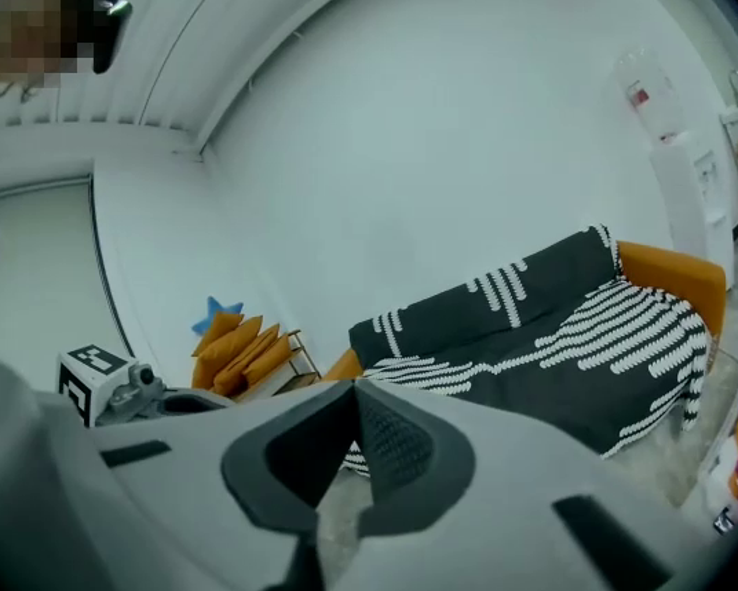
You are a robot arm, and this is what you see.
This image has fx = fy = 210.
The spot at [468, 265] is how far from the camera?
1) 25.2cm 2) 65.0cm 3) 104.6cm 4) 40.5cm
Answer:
3)
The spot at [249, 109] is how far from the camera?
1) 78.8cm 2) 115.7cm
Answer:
2)
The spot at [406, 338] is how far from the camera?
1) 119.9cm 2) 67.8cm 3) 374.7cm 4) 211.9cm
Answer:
1)
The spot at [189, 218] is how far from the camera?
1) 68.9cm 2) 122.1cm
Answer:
2)
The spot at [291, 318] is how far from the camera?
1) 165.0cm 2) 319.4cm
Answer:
1)
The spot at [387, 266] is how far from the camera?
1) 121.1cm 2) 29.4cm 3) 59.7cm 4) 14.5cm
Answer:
1)
